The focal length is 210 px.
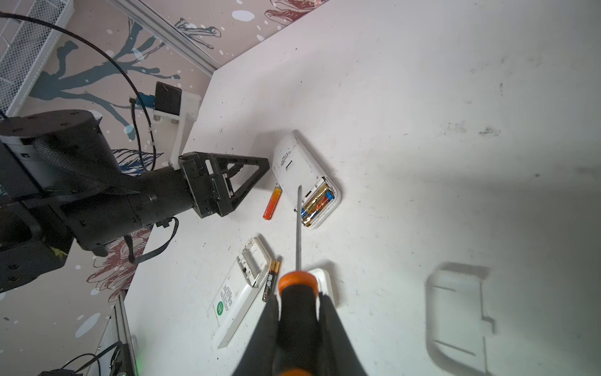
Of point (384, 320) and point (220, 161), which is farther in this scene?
point (220, 161)

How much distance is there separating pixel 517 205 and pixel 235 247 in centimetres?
31.0

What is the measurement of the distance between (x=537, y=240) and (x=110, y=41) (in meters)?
0.876

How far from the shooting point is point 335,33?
31.8 centimetres

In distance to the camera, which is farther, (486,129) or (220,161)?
(220,161)

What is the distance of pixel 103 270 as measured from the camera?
607 millimetres

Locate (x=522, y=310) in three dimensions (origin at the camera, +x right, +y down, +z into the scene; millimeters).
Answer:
(127, 67, 120)

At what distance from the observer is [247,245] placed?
284 mm

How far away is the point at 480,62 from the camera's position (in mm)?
174

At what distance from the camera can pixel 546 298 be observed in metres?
0.116

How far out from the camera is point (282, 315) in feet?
0.256

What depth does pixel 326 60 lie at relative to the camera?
311 mm

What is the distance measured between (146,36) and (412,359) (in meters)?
0.876

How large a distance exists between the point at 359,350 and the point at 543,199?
0.517 ft

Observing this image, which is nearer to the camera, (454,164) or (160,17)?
(454,164)

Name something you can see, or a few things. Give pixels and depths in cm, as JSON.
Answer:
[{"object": "black battery", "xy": [269, 283], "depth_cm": 24.1}, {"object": "screwdriver", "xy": [298, 308], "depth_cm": 8.1}, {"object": "short white remote control", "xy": [298, 162], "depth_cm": 26.1}, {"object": "longer white remote", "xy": [234, 293], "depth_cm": 26.1}]

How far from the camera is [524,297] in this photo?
12.1 centimetres

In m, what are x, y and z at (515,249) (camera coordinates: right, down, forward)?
(0.132, 0.037, 0.129)
